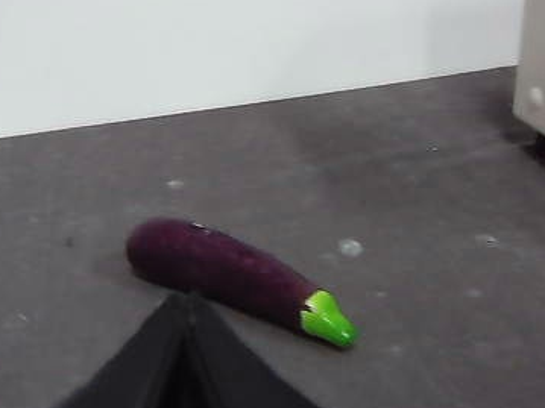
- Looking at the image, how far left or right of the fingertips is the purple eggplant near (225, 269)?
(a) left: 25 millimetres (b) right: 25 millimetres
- b
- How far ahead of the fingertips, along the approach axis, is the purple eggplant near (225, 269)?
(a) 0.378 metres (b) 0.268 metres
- b
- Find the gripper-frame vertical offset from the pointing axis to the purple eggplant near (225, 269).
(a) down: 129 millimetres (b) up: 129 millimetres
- a
